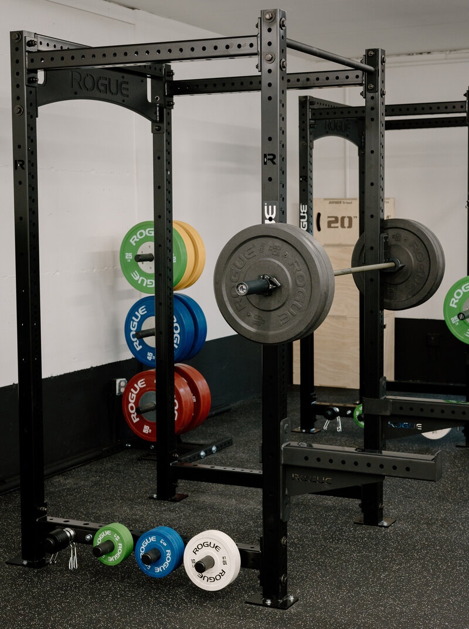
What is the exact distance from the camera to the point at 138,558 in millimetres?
2783

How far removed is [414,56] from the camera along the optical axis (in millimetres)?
6504

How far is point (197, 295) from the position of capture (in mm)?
5664

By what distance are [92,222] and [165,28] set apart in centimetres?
156

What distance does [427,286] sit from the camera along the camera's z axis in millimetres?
3520

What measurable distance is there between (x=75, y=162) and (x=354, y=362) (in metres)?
3.11

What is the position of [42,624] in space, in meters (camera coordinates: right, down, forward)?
(-0.66, 1.07, 2.60)

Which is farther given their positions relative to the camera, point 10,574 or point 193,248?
point 193,248

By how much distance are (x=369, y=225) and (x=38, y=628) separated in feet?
6.87

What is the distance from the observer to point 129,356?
16.2 ft

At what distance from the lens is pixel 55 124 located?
427cm

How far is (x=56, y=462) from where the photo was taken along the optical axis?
434cm

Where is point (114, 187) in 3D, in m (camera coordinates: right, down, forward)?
(-0.76, -0.79, 4.74)

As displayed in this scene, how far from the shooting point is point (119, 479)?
13.7 ft

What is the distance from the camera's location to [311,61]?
6.86 metres

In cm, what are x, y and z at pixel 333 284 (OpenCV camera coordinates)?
(31, -9, 236)

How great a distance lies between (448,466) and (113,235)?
2464 mm

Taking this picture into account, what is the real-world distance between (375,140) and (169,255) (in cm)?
114

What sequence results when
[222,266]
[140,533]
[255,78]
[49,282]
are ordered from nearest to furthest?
[222,266] → [140,533] → [255,78] → [49,282]

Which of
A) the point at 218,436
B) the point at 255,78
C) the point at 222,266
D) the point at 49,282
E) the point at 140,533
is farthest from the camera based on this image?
the point at 218,436

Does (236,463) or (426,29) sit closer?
(236,463)

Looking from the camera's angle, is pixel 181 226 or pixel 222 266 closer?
pixel 222 266

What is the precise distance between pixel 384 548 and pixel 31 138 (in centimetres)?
224
